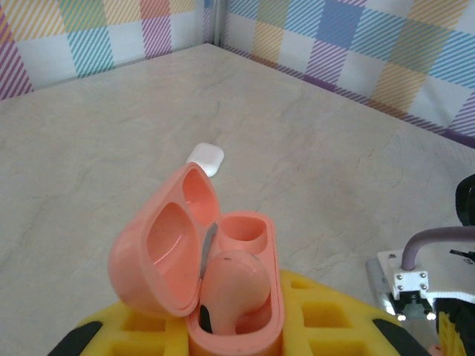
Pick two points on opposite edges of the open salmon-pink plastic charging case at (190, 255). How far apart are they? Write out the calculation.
True size ≈ 3.8 cm
Edge pixels: (137, 214), (282, 326)
Size in pixels = sqrt((282 - 137)^2 + (326 - 214)^2) = 183 px
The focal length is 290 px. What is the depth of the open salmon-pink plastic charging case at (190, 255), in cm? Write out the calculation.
Distance = focal length * true size / size in pixels = 290 * 3.8 / 183 = 6.0 cm
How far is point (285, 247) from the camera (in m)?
0.331
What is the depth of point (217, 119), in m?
0.518
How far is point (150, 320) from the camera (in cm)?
6.6
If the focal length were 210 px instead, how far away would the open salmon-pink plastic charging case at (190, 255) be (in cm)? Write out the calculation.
Distance = focal length * true size / size in pixels = 210 * 3.8 / 183 = 4.4 cm
